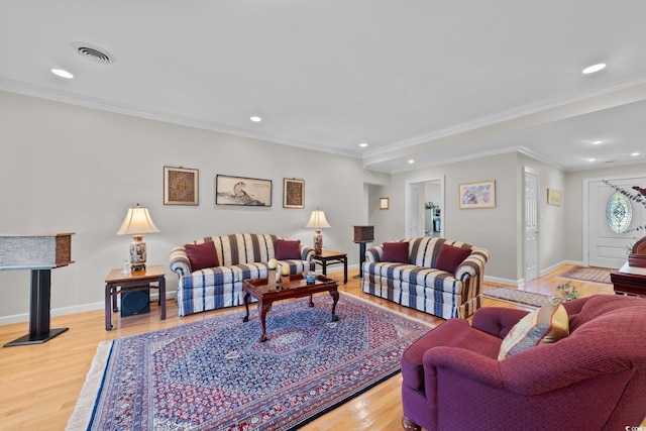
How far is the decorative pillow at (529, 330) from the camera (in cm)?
113.9
